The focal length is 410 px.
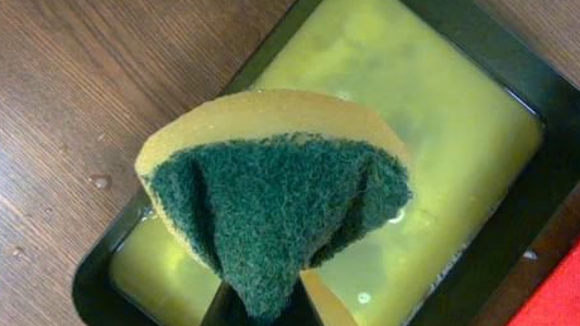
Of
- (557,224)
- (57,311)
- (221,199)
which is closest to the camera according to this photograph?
(221,199)

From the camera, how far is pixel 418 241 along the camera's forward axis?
0.273m

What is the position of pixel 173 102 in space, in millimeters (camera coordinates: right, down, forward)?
(-74, -38, 257)

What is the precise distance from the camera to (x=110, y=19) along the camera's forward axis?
251 mm

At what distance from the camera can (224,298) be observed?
7.5 centimetres

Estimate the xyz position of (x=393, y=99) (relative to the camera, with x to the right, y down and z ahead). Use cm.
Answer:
(6.7, -4.2, 26.9)

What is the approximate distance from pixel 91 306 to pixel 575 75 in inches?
13.29

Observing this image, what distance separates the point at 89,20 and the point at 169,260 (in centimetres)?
16.1

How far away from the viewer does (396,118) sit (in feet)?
0.886

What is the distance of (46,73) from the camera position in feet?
0.812

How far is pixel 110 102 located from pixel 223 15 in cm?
9.1

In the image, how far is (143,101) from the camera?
0.255m

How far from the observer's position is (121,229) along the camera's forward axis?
0.240 m

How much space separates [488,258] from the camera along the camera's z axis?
10.06 inches

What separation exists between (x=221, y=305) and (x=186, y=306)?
20.3 centimetres

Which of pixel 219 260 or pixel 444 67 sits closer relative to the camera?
pixel 219 260

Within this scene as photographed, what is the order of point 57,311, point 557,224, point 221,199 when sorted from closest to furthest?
point 221,199 → point 57,311 → point 557,224

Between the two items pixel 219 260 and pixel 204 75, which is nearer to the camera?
pixel 219 260

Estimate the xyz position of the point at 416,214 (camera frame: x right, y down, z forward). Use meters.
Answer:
(0.081, 0.033, 0.273)

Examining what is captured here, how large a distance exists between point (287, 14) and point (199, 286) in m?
0.172

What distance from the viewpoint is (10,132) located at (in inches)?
9.68

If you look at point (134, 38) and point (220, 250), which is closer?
point (220, 250)

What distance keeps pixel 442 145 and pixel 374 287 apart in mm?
102
